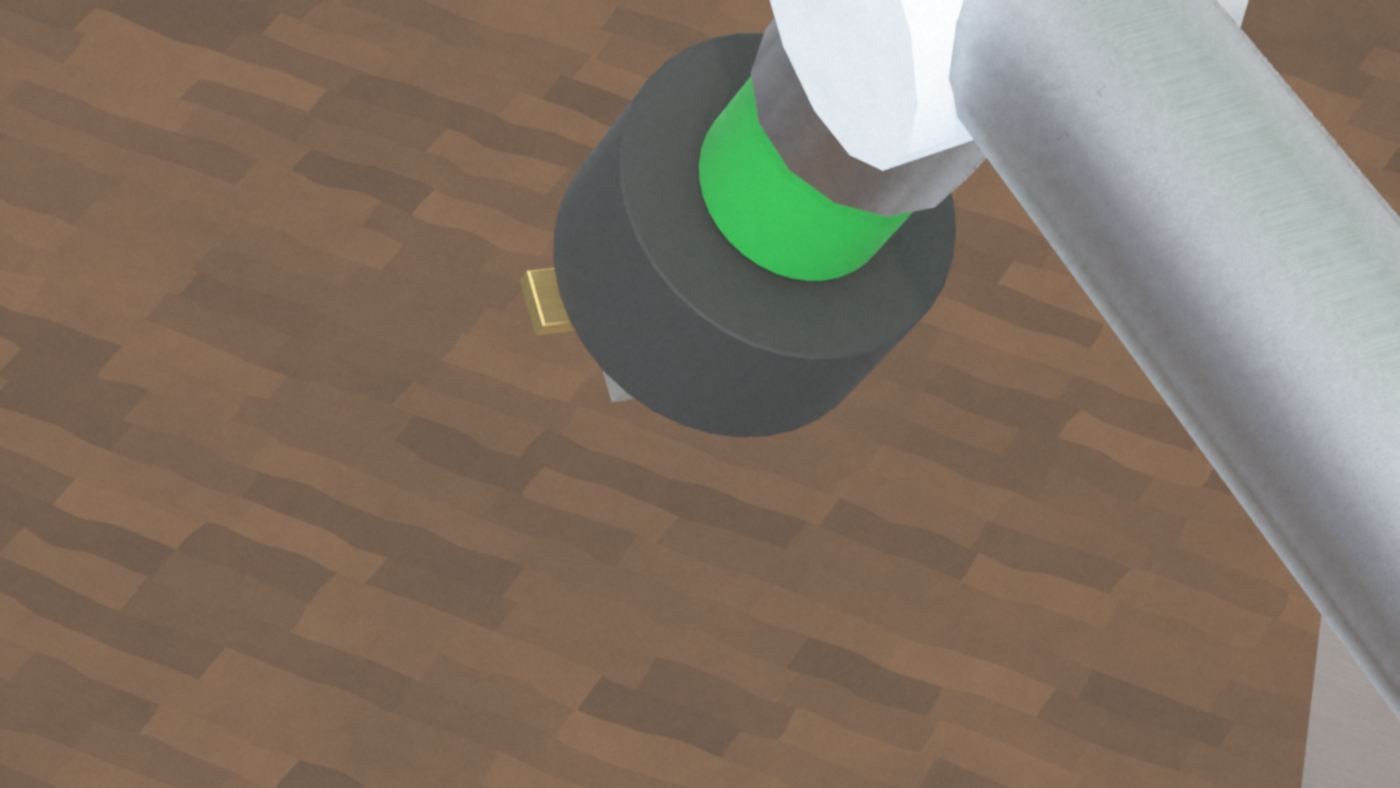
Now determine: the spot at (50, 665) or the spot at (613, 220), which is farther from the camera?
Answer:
The spot at (50, 665).
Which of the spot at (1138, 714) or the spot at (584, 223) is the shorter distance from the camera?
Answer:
The spot at (584, 223).
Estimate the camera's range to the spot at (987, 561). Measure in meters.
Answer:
2.33 m.
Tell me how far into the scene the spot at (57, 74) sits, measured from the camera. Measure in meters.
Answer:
2.60 m.
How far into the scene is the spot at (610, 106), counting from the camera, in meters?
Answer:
2.58 m.
